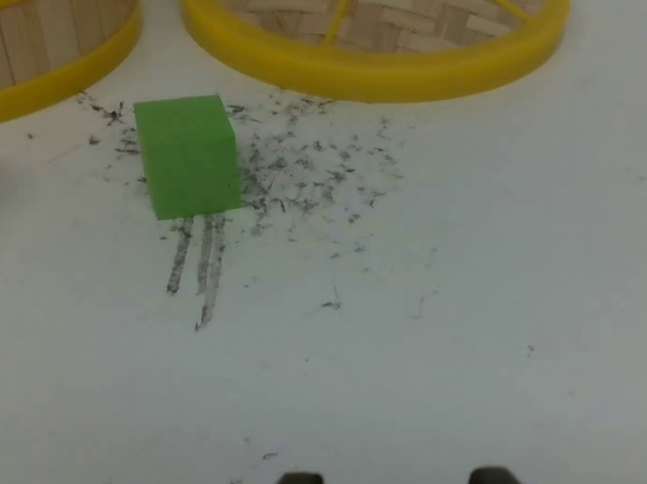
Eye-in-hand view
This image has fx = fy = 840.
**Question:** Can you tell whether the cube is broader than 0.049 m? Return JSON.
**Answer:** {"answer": false}

